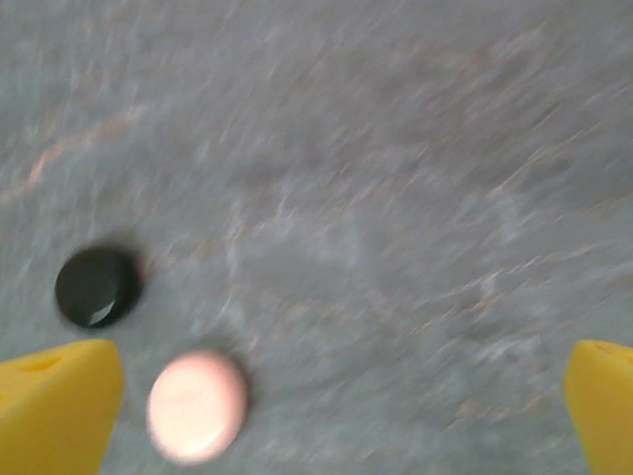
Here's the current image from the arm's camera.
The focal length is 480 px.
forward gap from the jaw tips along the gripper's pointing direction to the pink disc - 0.093 m
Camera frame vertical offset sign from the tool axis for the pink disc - down
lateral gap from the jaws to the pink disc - 0.069 m left
